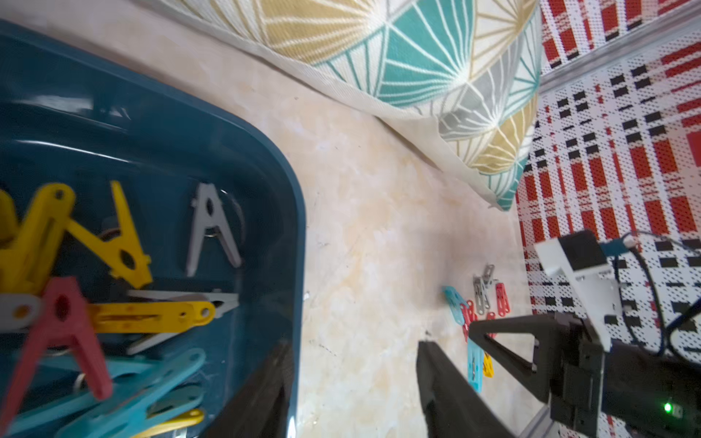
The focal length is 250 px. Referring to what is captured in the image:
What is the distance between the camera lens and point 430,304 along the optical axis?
32.6 centimetres

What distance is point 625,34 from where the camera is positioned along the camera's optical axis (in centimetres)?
54.8

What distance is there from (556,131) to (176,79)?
0.833 metres

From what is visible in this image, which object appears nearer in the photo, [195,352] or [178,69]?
[195,352]

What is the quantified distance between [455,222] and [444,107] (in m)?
0.242

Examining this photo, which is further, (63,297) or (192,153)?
(192,153)

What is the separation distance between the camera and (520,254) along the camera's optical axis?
605 mm

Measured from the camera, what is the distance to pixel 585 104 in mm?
618

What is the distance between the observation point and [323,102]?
258 mm

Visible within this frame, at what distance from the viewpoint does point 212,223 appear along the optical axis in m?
0.159

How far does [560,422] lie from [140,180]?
0.340 m

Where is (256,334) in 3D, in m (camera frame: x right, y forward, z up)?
(-0.062, 0.157, -0.071)

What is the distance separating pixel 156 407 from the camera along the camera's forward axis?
5.13 inches

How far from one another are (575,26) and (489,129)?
0.565 m

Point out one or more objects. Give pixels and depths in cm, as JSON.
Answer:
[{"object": "cushion", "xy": [417, 56], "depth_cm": 16.5}, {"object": "box", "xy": [242, 151], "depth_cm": 14.4}]

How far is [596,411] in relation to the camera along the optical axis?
7.08 inches

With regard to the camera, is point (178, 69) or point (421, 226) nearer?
point (178, 69)

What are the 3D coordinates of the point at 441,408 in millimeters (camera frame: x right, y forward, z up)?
(25, 72, -53)
